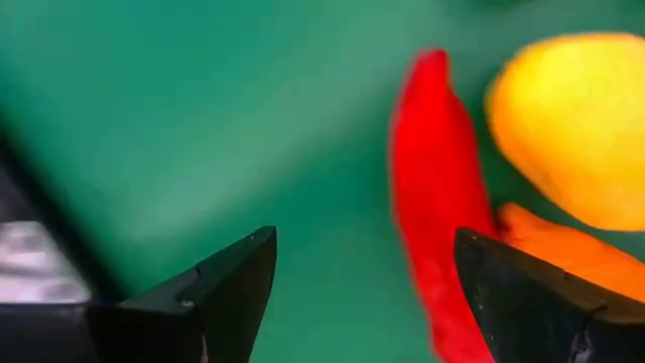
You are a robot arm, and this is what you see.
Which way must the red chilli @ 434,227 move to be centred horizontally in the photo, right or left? Left
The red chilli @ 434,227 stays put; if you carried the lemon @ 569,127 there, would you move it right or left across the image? Left
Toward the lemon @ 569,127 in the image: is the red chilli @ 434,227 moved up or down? Up
